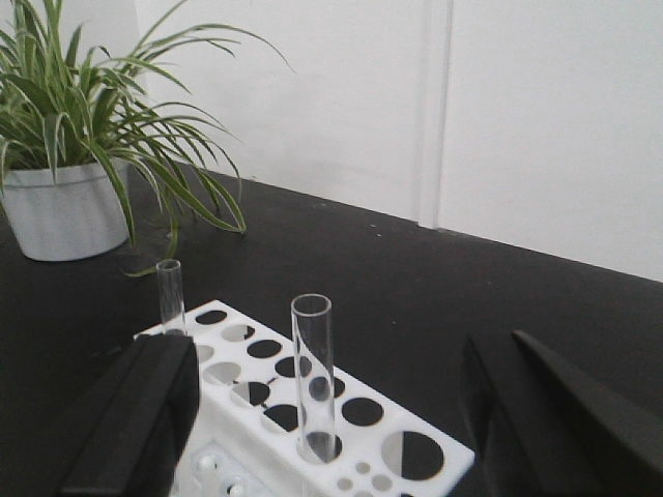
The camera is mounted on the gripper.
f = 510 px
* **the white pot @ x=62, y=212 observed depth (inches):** 25.3
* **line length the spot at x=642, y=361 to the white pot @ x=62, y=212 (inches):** 26.0
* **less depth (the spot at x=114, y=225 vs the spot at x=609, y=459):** spot at x=609, y=459
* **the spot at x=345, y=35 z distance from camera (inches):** 31.6
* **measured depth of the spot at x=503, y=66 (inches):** 26.1
